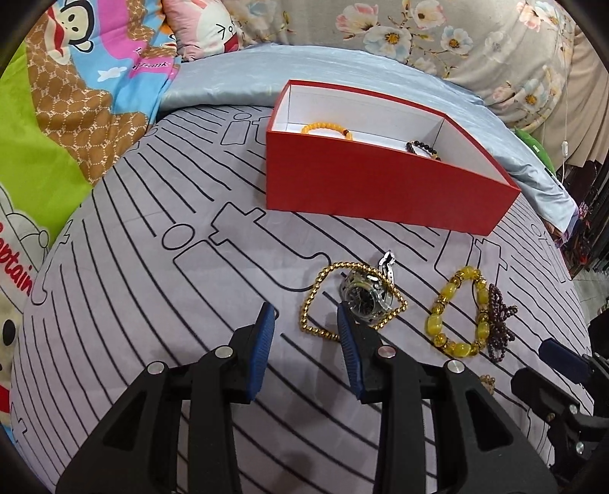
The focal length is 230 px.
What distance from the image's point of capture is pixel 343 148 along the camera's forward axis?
133mm

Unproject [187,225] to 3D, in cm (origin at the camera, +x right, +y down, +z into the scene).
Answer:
(-8.8, -1.6, 16.0)

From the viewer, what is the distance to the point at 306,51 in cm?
69.3

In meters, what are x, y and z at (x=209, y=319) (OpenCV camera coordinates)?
(-0.054, 0.041, 0.121)

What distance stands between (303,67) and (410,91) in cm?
28.1

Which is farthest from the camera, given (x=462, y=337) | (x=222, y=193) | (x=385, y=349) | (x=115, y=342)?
(x=222, y=193)

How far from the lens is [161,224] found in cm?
15.7

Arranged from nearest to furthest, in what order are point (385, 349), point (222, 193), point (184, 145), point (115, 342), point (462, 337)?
point (385, 349), point (115, 342), point (462, 337), point (222, 193), point (184, 145)

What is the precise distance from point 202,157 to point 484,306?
0.297 meters

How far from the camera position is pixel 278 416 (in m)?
0.094

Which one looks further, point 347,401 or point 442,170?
point 442,170

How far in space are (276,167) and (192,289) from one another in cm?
9.4

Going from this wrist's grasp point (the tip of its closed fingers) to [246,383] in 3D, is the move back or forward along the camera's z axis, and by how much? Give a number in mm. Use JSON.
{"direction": "back", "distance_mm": 65}

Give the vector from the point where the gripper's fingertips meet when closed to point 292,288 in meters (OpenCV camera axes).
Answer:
(-0.007, -0.010, 0.009)

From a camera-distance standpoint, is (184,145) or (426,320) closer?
(426,320)

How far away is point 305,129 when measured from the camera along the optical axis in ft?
0.872

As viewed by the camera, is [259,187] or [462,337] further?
[259,187]

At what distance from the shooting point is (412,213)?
0.175 meters

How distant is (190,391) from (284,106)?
0.254 meters

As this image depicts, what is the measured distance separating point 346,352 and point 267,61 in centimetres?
68.3

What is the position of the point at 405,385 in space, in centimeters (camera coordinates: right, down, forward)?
(3.1, 4.3, 5.8)

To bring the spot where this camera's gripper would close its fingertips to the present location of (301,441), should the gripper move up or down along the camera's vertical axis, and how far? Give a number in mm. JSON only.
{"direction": "down", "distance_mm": 62}

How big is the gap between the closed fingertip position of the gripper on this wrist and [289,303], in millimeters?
9

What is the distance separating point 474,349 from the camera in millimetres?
118

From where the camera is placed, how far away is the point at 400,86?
1.545 feet

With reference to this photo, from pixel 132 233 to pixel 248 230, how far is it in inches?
3.81

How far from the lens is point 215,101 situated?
0.988ft
